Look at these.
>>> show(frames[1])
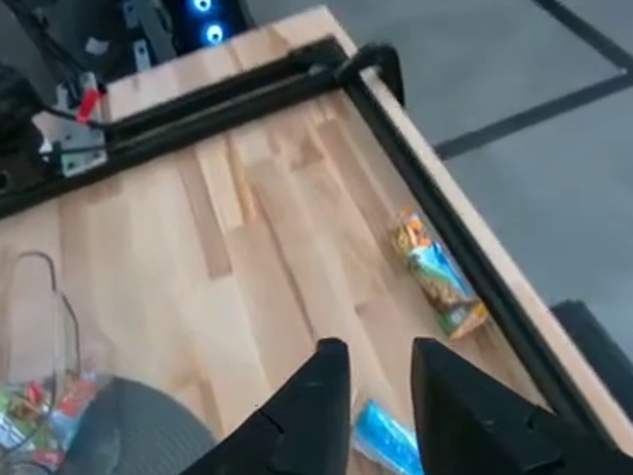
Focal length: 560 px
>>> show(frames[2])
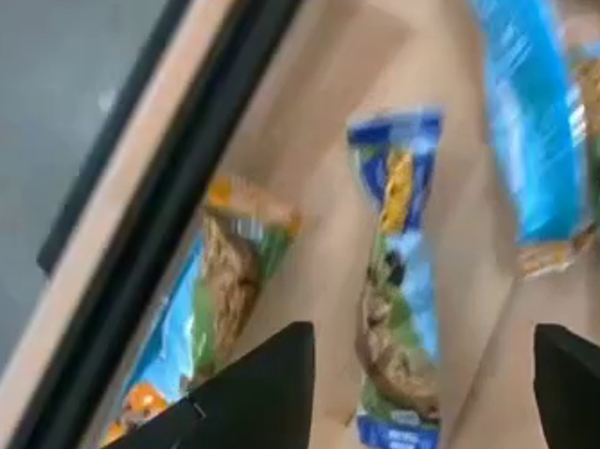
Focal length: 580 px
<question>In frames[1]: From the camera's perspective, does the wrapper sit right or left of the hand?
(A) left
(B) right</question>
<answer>B</answer>
